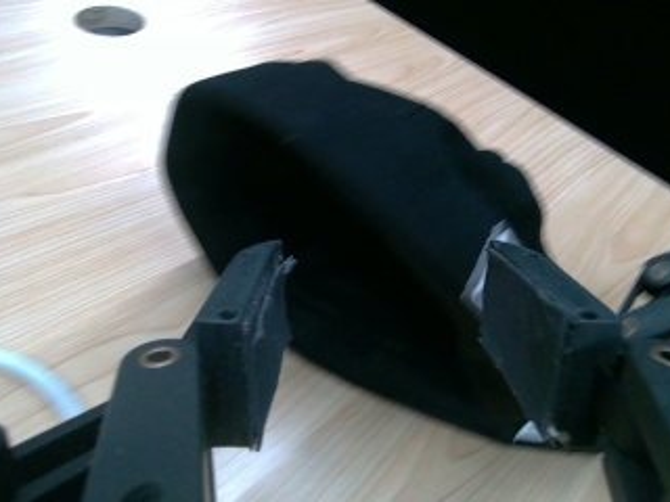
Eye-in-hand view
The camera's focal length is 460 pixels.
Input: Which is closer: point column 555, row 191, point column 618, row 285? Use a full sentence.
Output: Of point column 618, row 285 and point column 555, row 191, the one nearer the lens is point column 618, row 285.
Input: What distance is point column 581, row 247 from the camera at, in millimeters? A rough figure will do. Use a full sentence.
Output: Point column 581, row 247 appears at a camera distance of 277 millimeters.
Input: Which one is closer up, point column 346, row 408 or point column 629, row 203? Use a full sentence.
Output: Looking at point column 346, row 408 and point column 629, row 203, the camera sits closer to point column 346, row 408.
